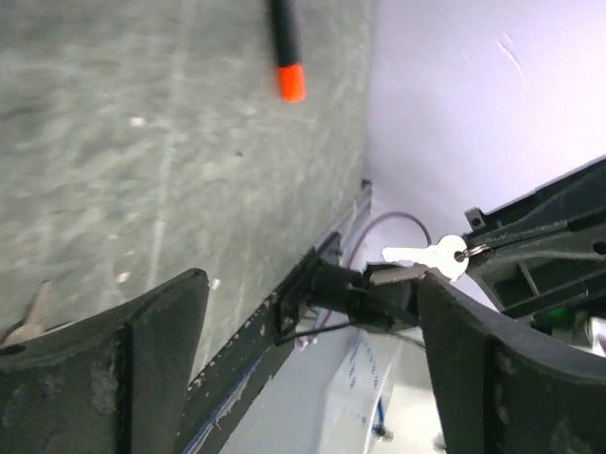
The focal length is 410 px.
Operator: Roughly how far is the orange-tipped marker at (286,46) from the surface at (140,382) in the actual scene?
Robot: Approx. 32.9 cm.
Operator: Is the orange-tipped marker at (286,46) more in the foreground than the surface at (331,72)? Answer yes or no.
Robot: Yes.
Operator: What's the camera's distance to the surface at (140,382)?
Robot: Approx. 9.7 cm.
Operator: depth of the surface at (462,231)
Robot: Approx. 74.3 cm.
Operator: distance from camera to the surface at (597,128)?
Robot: Approx. 58.3 cm.
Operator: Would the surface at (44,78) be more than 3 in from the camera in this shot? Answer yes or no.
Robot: Yes.
